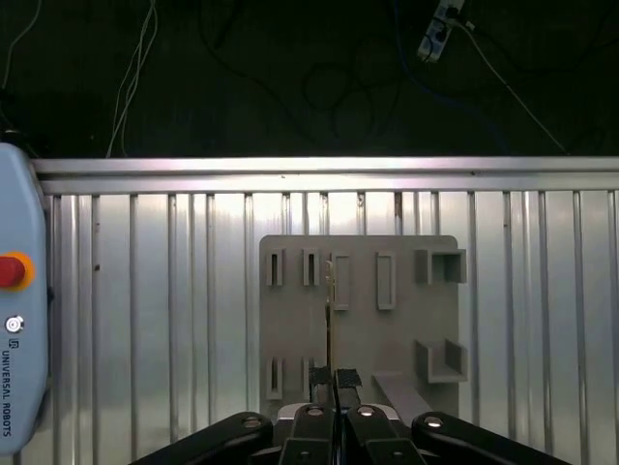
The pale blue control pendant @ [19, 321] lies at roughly 36cm from the camera.
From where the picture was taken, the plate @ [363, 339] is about 40cm away.
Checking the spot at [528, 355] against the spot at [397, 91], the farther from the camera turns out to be the spot at [397, 91].
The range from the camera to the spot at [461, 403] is 40cm.
